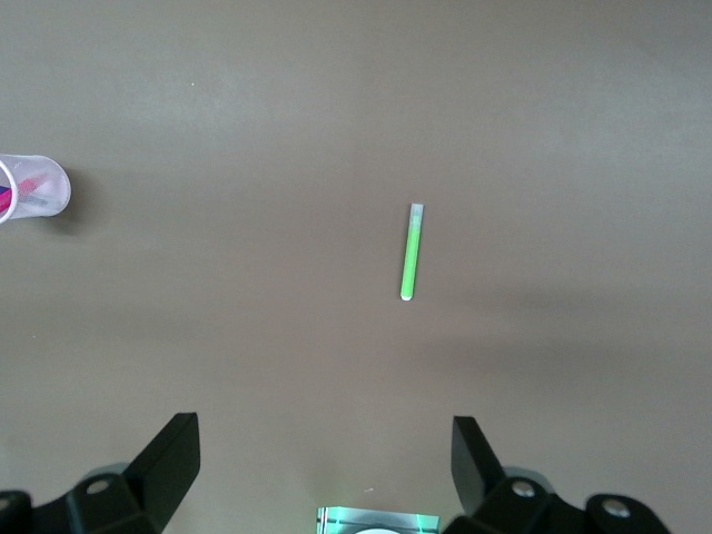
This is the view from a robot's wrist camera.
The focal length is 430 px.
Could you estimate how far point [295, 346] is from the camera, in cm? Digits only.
62.4

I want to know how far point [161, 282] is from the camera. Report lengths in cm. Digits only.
61.1

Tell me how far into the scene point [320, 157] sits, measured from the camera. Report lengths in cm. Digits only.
56.6

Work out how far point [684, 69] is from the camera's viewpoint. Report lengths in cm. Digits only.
52.7

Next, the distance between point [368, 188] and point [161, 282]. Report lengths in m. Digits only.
0.322

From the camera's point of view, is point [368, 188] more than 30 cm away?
yes

